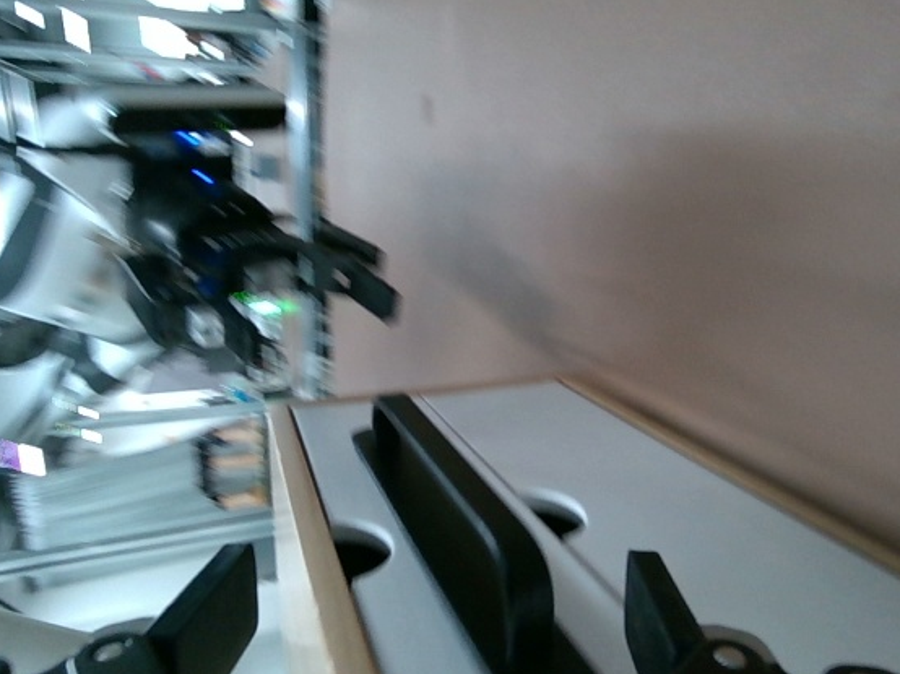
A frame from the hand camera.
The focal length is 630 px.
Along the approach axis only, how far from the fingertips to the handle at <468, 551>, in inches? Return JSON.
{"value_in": 0.9}
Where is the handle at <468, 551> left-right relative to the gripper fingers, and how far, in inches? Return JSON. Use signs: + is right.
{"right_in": 0.2}
